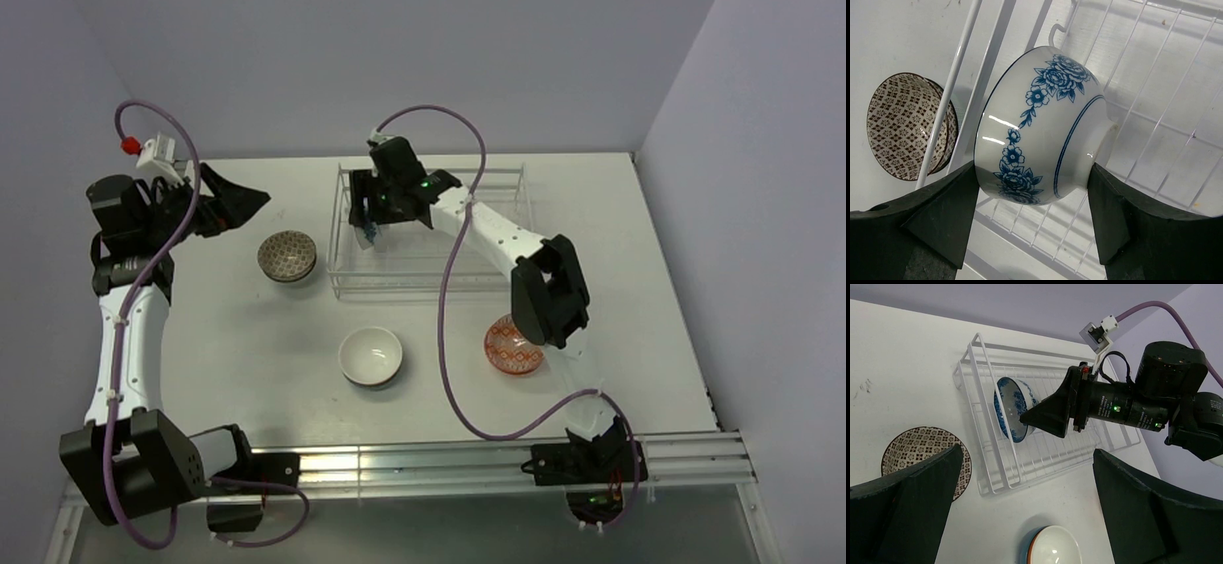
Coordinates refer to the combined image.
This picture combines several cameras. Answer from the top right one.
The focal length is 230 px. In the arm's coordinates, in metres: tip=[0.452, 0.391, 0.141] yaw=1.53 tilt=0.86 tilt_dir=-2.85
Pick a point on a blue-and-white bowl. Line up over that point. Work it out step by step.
Blue-and-white bowl: at (1036, 128)
Spot straight below the gripper: (1033, 167)
Error right in the picture ≈ 0.015 m
Error up in the picture ≈ 0.027 m
Picture right, in the arm's axes = (cos(yaw), sin(yaw)) = (cos(1.53), sin(1.53)) = (0.041, 0.999)
Picture up, in the arm's axes = (-sin(yaw), cos(yaw)) = (-0.999, 0.041)
Move = error right × picture right + error up × picture up = 0.015 × (0.041, 0.999) + 0.027 × (-0.999, 0.041) = (-0.026, 0.016) m
Target = tip + move = (0.452, 0.391) + (-0.026, 0.016) = (0.426, 0.407) m
Distance to move = √((-0.026)² + 0.016²) = 0.031 m
Lined up already (within 0.02 m)? 0.031 ≥ 0.02, so no
